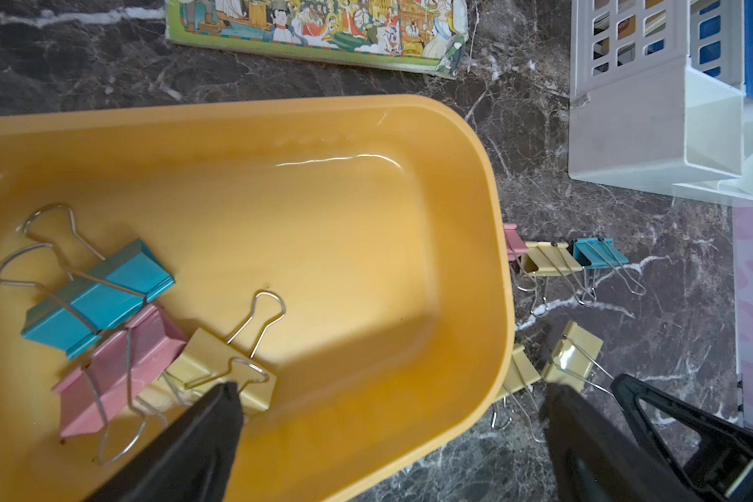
1. If the pink clip at (x=158, y=339) were perfectly sharp in this shot, would any blur on the yellow clip at (x=568, y=358) come from it being behind the focus or in front of the focus? Format: JSON
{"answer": "behind the focus"}
2. Seen from the camera, which direction should I sweep my arm to get from the pink clip at (x=158, y=339) over to the yellow clip at (x=568, y=358): right or left? Format: JSON
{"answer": "right"}
3. Suppose the yellow clip at (x=568, y=358) and the pink clip at (x=158, y=339) switched positions. On which side of the pink clip at (x=158, y=339) would the yellow clip at (x=568, y=358) then be, right or left? Format: JSON
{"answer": "left"}
